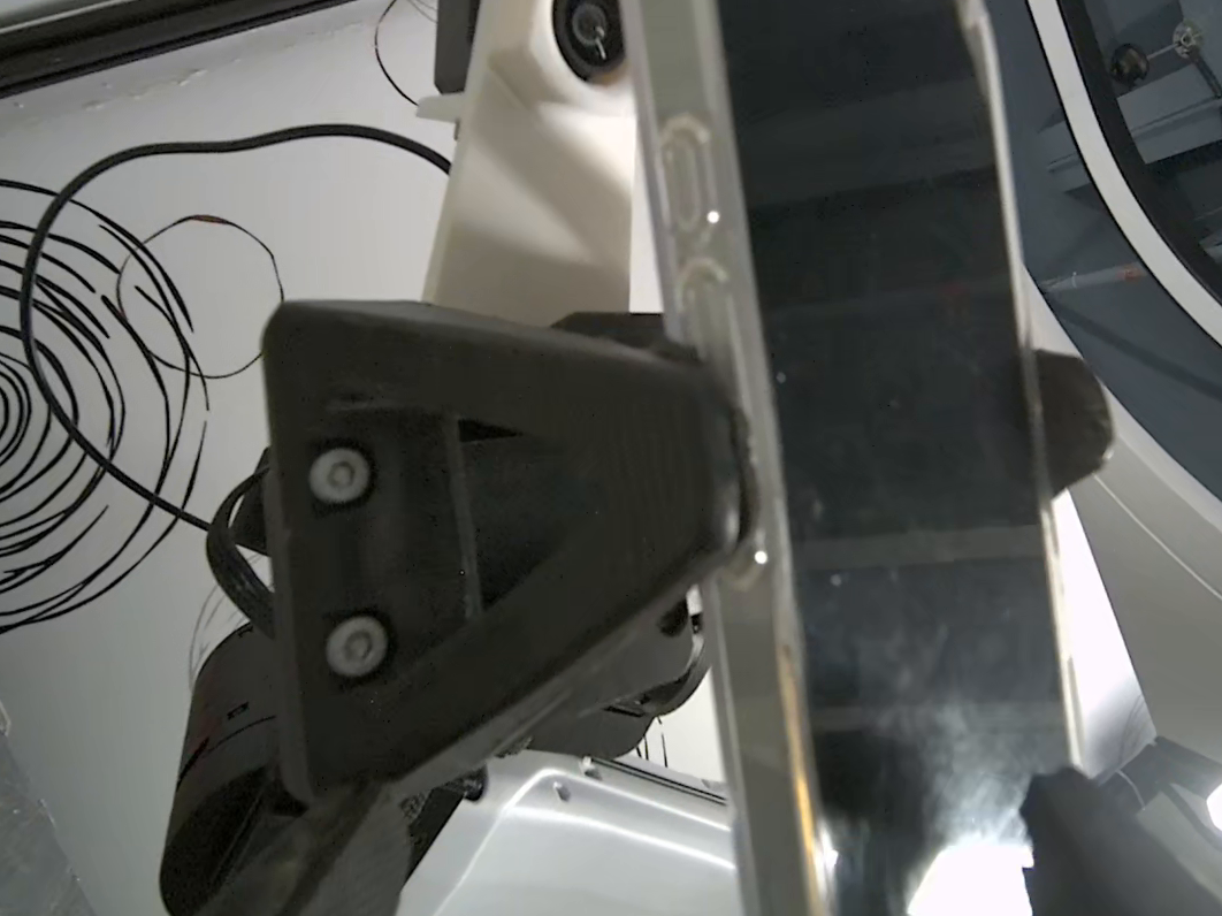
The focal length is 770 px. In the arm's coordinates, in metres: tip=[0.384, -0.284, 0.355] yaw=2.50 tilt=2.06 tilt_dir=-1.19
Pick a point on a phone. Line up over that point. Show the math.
Phone: at (802, 15)
Going straight down, the gripper lands at: (708, 802)
Offset right in the image ≈ -0.047 m (measured in the arm's xy plane; from this camera angle, the point appears right of the landing spot)
Offset up in the image ≈ -0.061 m (measured in the arm's xy plane; from this camera angle, the point appears above the landing spot)
Image right, in the arm's axes = (cos(yaw), sin(yaw)) = (cos(2.50), sin(2.50)) = (-0.801, 0.598)
Image up, in the arm's axes = (-sin(yaw), cos(yaw)) = (-0.598, -0.801)
Move = offset right × image right + offset up × image up = -0.047 × (-0.801, 0.598) + (-0.061) × (-0.598, -0.801) = (0.074, 0.021) m
Goal = tip + move = (0.384, -0.284) + (0.074, 0.021) = (0.458, -0.263) m
Length of the move = √(0.074² + 0.021²) = 0.077 m
Lined up before moving (within 0.02 m)? 0.077 ≥ 0.02, so no
